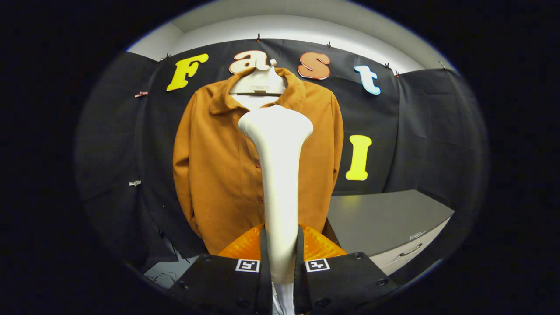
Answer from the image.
nearer item, pixel <229, 209> vs pixel <182, 220> ... Pixel <229, 209>
depth of pixel <372, 248> ... 0.187 m
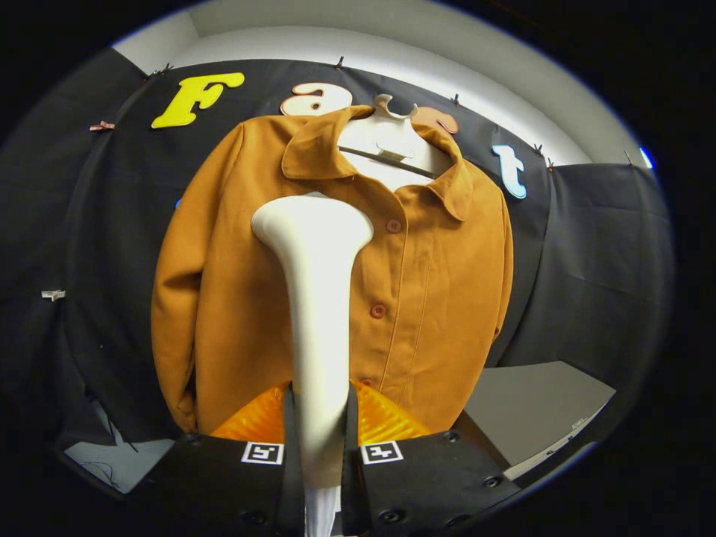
depth of the mustard-brown collared shirt seen at <437, 298> ... 0.259 m
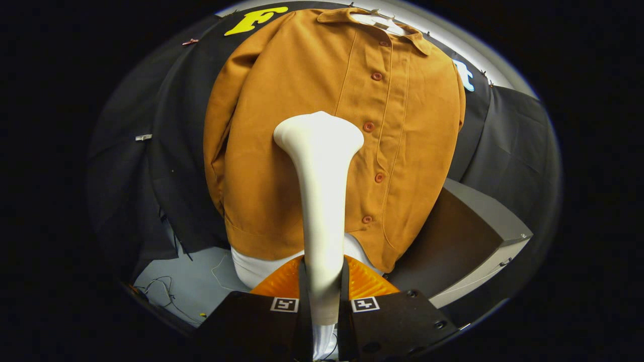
depth of the white garment seen at <252, 269> ... 0.252 m
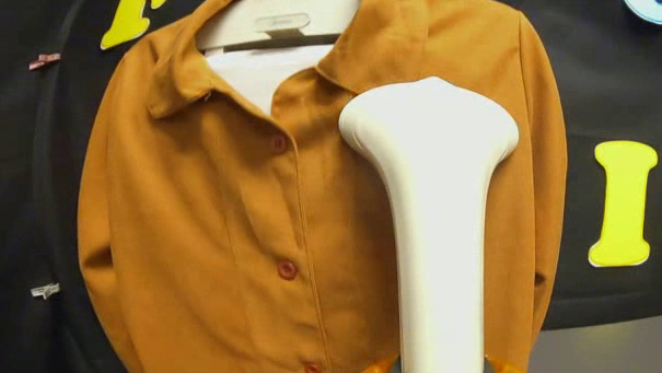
depth of pixel <560, 80> ... 0.552 m
